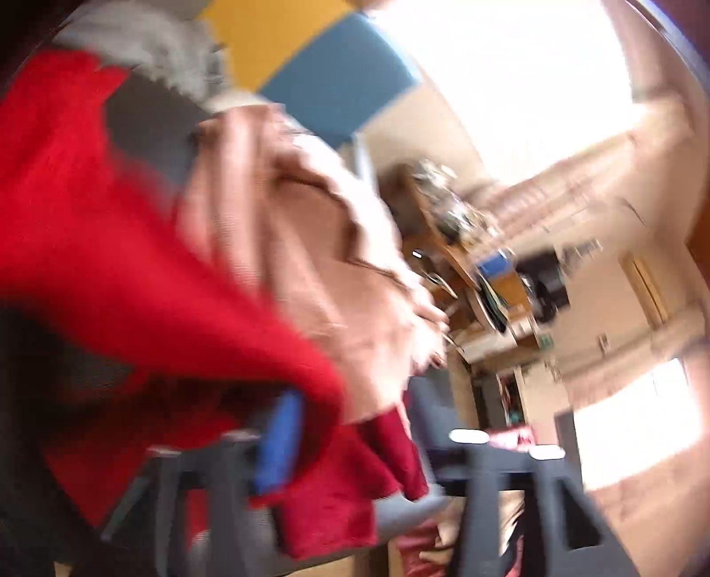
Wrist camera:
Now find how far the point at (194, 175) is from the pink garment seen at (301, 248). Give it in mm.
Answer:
About 149 mm
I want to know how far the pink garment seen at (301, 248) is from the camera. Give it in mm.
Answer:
About 255 mm
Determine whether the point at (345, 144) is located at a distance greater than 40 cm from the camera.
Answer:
Yep
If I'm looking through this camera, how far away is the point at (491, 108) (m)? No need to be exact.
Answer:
About 0.99 m
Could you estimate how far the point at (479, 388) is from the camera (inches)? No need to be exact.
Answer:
About 91 in
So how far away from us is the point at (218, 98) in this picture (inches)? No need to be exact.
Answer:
About 18 in
